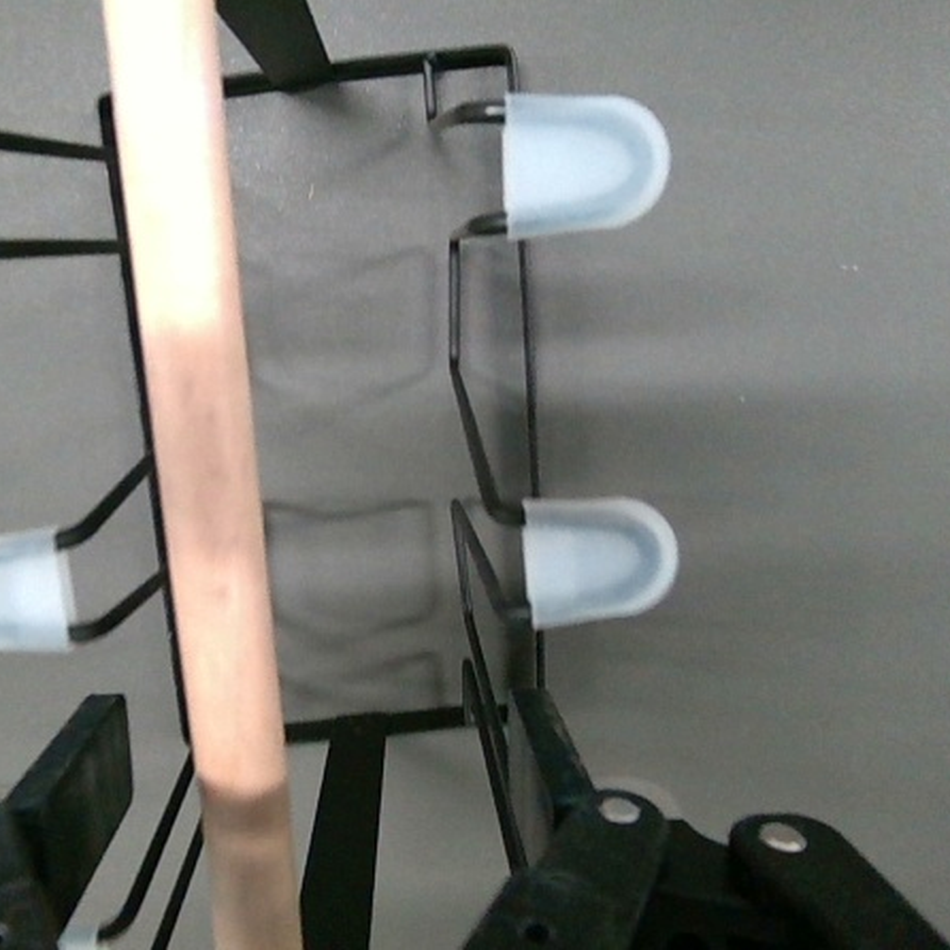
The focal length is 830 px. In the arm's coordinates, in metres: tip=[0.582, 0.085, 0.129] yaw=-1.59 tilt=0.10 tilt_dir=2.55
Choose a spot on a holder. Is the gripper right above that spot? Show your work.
Holder: at (265, 3)
Spot straight below the gripper: (321, 760)
Offset right in the picture ≈ -0.012 m
Offset up in the picture ≈ 0.155 m
Picture right, in the arm's axes = (cos(yaw), sin(yaw)) = (cos(-1.59), sin(-1.59)) = (-0.019, -1.000)
Picture up, in the arm's axes = (-sin(yaw), cos(yaw)) = (1.000, -0.019)
Move = offset right × picture right + offset up × picture up = -0.012 × (-0.019, -1.000) + 0.155 × (1.000, -0.019) = (0.155, 0.009) m
Target = tip + move = (0.582, 0.085) + (0.155, 0.009) = (0.737, 0.094) m
Distance to move = √(0.155² + 0.009²) = 0.155 m
Lined up (within 0.02 m)? 0.155 ≥ 0.02, so no
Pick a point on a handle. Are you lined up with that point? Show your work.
Handle: at (197, 397)
Spot straight below the gripper: (321, 760)
Offset right in the picture ≈ -0.007 m
Offset up in the picture ≈ 0.078 m
Picture right, in the arm's axes = (cos(yaw), sin(yaw)) = (cos(-1.59), sin(-1.59)) = (-0.019, -1.000)
Picture up, in the arm's axes = (-sin(yaw), cos(yaw)) = (1.000, -0.019)
Move = offset right × picture right + offset up × picture up = -0.007 × (-0.019, -1.000) + 0.078 × (1.000, -0.019) = (0.078, 0.006) m
Target = tip + move = (0.582, 0.085) + (0.078, 0.006) = (0.660, 0.091) m
Distance to move = √(0.078² + 0.006²) = 0.078 m
Lined up (within 0.02 m)? 0.078 ≥ 0.02, so no
